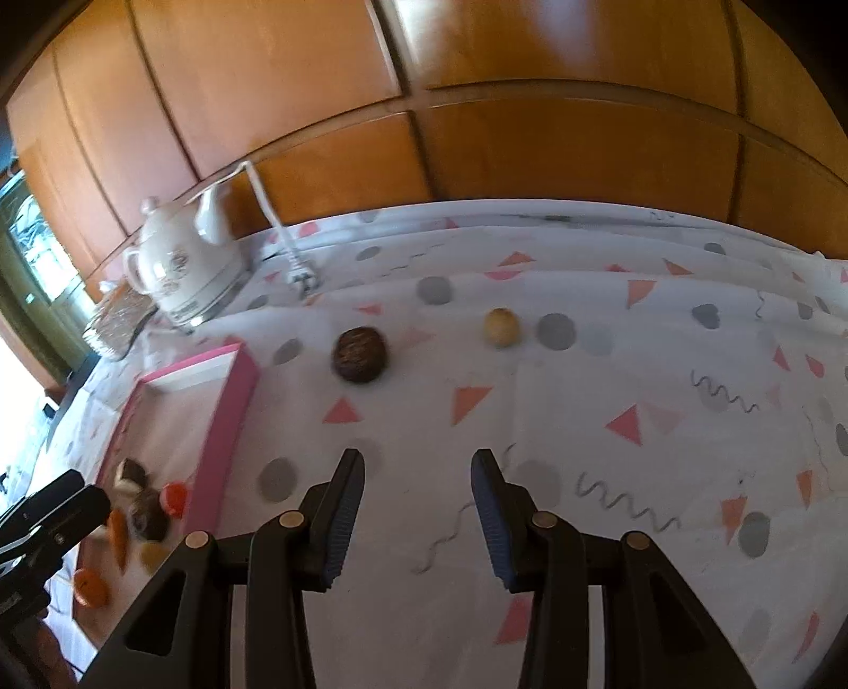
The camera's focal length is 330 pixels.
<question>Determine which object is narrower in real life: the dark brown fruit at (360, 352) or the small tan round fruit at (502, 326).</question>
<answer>small tan round fruit</answer>
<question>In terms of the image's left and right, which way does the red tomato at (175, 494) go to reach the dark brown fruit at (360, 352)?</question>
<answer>right</answer>
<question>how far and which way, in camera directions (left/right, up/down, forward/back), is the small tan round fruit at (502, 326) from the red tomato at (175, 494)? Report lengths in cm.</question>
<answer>22.4 right / 11.5 up / 4.6 forward</answer>
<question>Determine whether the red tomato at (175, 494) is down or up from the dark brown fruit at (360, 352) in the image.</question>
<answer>down</answer>
